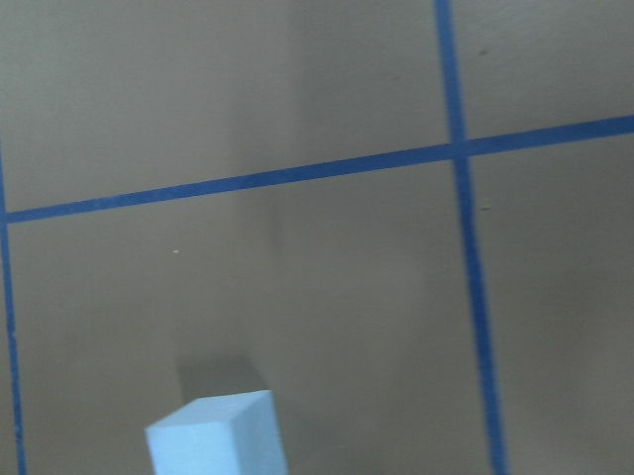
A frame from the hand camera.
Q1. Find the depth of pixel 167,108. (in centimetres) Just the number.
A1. 33.5

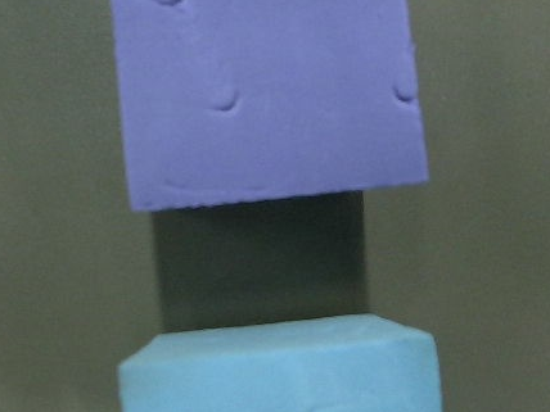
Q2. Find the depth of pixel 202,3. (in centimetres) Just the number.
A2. 11.9

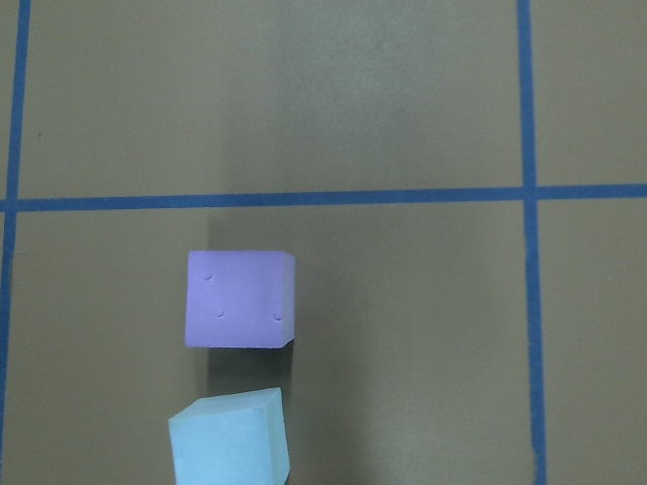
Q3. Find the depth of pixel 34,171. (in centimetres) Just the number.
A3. 37.1

